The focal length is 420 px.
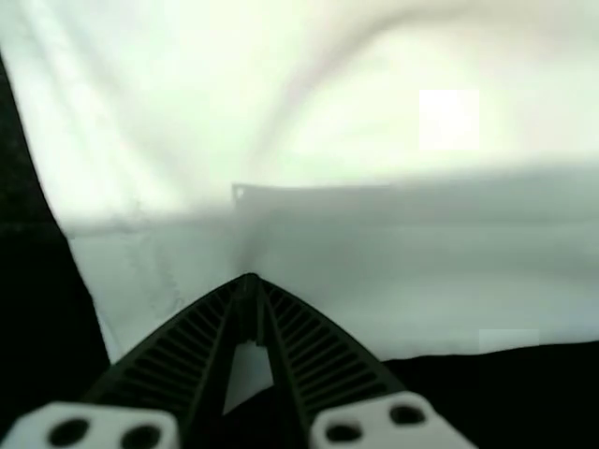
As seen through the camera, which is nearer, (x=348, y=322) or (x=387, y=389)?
(x=387, y=389)

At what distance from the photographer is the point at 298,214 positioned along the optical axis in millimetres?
140

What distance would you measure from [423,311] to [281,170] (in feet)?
0.235

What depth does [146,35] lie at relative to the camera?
12.8cm

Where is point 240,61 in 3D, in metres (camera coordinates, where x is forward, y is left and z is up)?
(0.131, 0.015, 0.048)

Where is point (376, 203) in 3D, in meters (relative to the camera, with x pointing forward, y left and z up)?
(0.141, -0.029, 0.005)

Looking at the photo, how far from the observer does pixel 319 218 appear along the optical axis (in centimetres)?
14.1

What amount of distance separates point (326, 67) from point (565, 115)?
0.243ft

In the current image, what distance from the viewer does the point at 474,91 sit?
0.421ft

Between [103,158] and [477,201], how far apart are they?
0.121 m

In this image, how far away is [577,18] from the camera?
12.2 cm

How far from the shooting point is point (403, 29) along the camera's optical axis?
12.4cm

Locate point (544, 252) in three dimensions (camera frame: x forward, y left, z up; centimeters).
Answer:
(14.7, -8.8, -1.2)

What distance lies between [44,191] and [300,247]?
82 millimetres

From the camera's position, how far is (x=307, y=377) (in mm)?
96

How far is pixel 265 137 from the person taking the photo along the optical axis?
136 mm

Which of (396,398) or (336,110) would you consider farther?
(336,110)

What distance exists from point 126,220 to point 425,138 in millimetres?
99

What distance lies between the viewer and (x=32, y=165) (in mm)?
128

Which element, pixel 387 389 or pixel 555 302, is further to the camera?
pixel 555 302

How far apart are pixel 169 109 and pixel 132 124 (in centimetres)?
1.3
